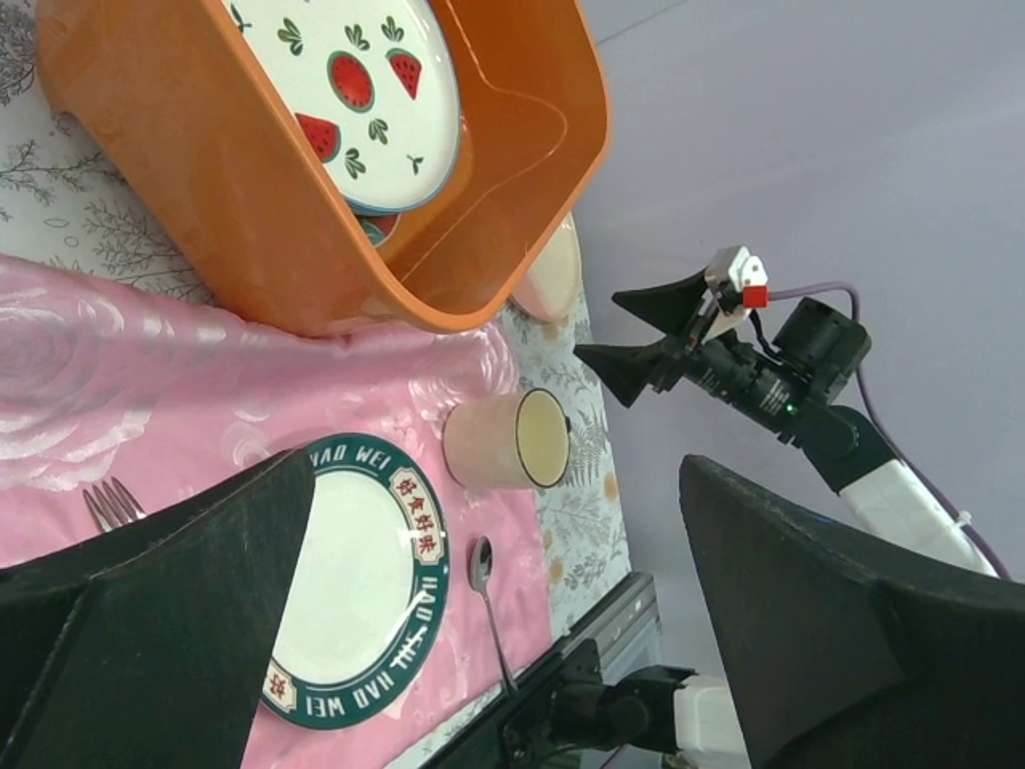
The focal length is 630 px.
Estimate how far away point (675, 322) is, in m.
0.647
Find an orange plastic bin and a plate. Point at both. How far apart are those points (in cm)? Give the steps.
Orange plastic bin: pixel (162, 79), depth ≈ 27.9 cm
Plate: pixel (364, 607), depth ≈ 46.6 cm
Difference across the image ≈ 30.6 cm
Depth difference = 46.6 - 27.9 = 18.7 cm
Distance = √(difference across the image² + depth difference²) = √(30.6² + 18.7²) = 35.9 cm
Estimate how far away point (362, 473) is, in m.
0.476
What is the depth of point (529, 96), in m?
0.583
